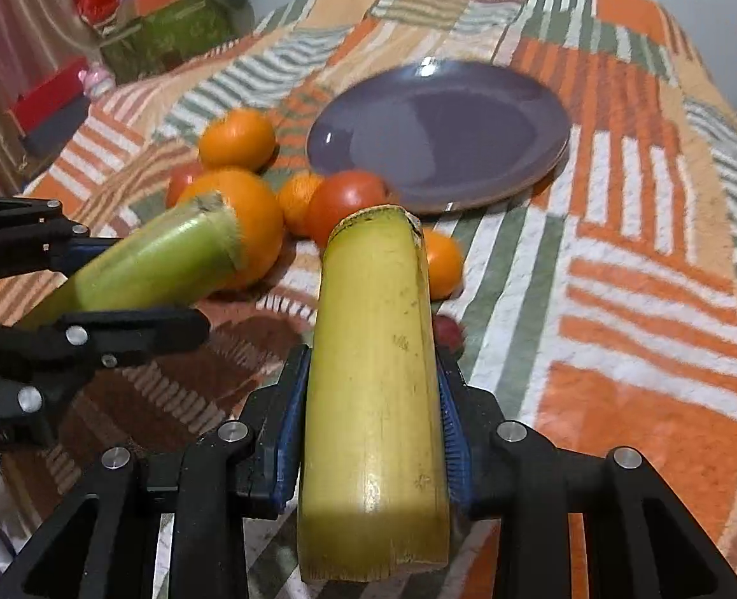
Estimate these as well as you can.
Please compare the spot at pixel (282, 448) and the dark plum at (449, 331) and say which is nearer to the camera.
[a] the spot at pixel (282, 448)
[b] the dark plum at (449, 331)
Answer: a
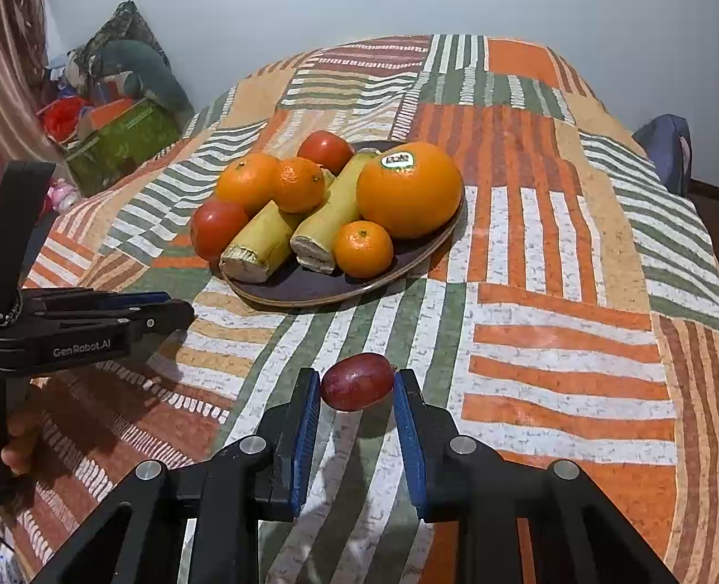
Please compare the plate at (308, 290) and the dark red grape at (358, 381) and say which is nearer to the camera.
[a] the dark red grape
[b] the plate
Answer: a
